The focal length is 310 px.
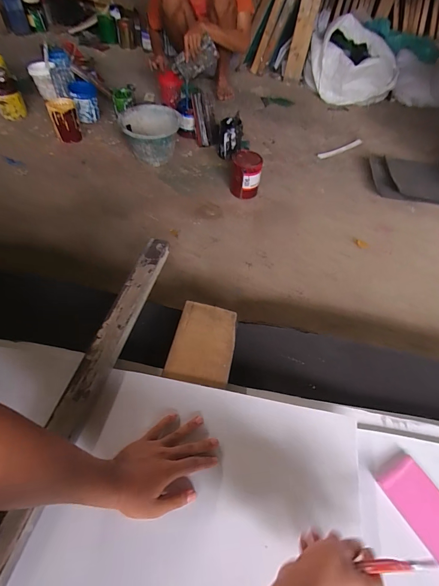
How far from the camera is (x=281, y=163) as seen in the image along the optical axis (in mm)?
1298

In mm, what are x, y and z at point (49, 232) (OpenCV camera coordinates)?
(-571, -202, 1027)

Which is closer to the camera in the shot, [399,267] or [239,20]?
[399,267]

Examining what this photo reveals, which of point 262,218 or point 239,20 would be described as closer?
point 262,218

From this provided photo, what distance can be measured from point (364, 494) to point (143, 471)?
36.0 cm

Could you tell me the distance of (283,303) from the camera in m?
0.92

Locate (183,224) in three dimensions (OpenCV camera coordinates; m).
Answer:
(-0.125, -0.239, 1.070)

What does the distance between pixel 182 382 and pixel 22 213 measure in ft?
2.95

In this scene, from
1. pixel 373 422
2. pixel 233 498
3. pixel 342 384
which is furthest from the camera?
pixel 342 384

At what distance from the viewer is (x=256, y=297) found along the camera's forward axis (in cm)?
92.8

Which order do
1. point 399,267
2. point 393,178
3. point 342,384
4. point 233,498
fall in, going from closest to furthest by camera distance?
point 233,498 → point 342,384 → point 399,267 → point 393,178

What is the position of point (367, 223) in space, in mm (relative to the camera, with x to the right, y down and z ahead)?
(531, -248, 1100)

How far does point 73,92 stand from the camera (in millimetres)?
1269

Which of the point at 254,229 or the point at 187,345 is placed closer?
the point at 187,345

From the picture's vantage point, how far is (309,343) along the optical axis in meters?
0.71

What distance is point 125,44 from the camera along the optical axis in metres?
1.77

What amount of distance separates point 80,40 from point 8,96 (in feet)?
2.86

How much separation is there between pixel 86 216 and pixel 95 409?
0.76 metres

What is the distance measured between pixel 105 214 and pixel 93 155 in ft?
1.07

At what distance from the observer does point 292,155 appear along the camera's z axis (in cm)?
132.9

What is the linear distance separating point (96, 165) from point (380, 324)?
3.794 ft

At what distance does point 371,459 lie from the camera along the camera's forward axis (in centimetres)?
55.2

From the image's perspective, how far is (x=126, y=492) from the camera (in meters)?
0.43
